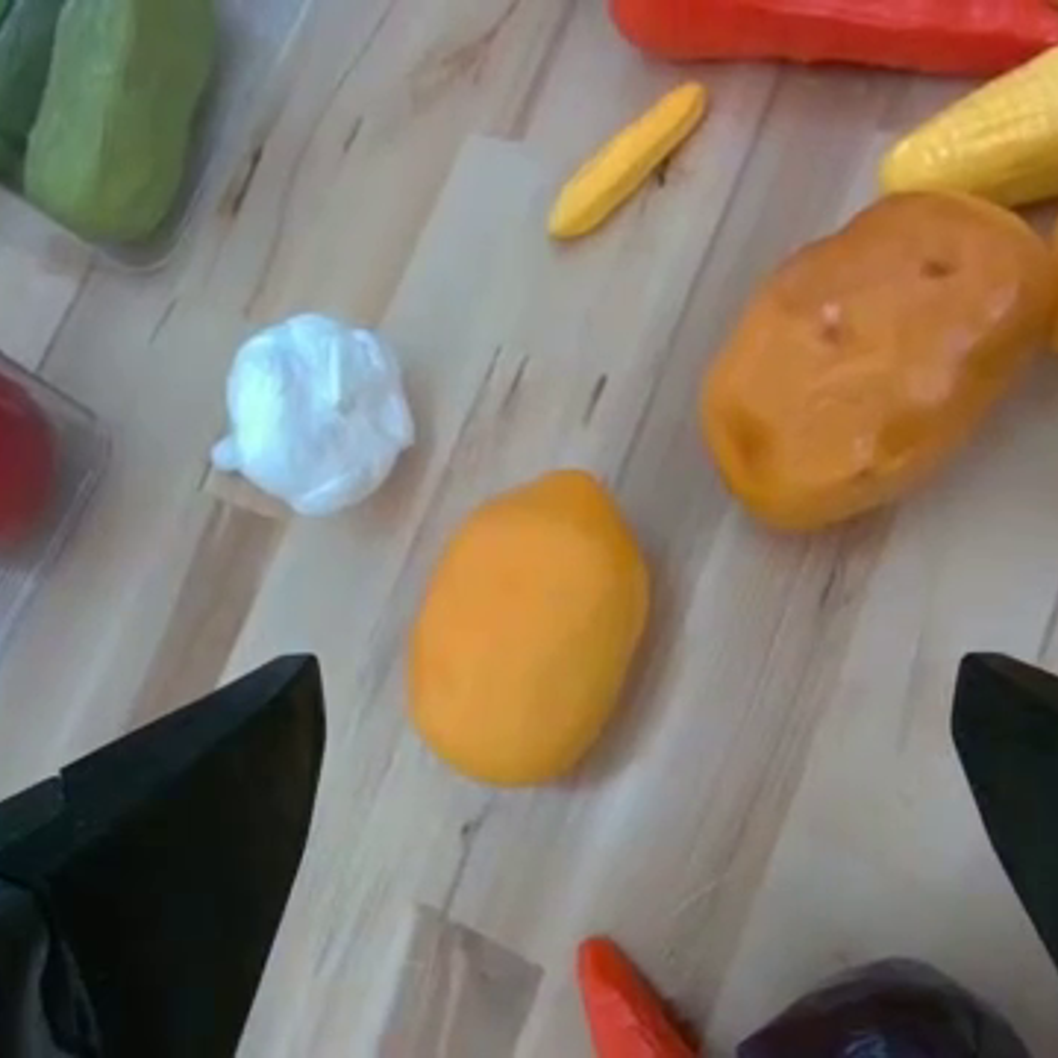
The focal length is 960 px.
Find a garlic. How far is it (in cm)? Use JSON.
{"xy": [318, 439], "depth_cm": 26.7}
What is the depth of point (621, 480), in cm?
28.3
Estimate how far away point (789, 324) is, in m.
0.223
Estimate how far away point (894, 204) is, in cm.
22.7
